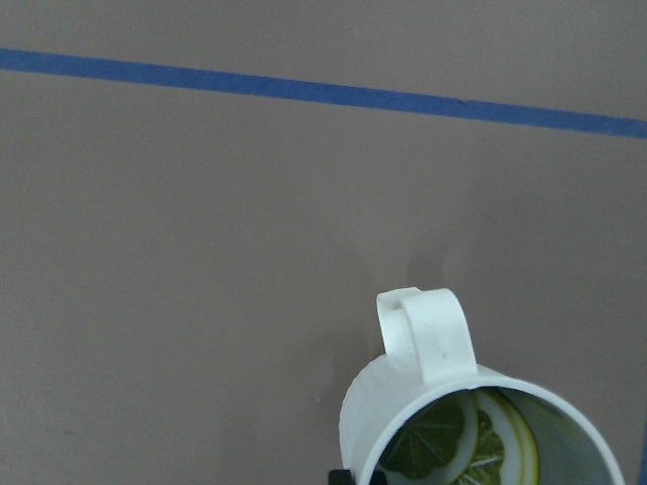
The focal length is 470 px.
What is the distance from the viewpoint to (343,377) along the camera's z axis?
9.72 inches

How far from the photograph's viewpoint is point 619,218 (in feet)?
0.842

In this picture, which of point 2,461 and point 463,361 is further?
point 2,461

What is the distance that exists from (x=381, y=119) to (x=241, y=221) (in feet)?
0.293

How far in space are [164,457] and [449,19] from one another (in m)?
0.270

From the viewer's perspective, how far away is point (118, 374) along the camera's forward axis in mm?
237

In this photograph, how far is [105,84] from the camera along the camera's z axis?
231 mm

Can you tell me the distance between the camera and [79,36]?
229 millimetres

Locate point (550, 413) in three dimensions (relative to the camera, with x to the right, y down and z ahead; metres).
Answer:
(0.091, 0.068, 0.188)

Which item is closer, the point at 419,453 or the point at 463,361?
the point at 463,361

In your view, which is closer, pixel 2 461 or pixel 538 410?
pixel 538 410

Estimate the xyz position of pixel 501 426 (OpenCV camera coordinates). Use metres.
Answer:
(0.072, 0.073, 0.189)

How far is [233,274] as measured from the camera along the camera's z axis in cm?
24.0

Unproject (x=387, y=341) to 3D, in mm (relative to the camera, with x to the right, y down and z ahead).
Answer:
(27, 40, 198)

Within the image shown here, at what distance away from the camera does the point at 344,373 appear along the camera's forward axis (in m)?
0.247

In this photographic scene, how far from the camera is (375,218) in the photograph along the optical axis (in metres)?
0.245

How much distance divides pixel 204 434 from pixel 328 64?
0.200 metres

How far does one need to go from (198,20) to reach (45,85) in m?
0.081

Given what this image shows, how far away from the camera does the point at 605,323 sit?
0.848 ft

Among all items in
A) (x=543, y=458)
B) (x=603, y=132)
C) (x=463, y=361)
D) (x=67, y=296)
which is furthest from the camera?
(x=603, y=132)

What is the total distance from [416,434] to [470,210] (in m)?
0.119

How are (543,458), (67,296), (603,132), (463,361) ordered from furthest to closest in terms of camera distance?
1. (603,132)
2. (67,296)
3. (543,458)
4. (463,361)

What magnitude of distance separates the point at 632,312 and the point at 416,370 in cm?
16.5
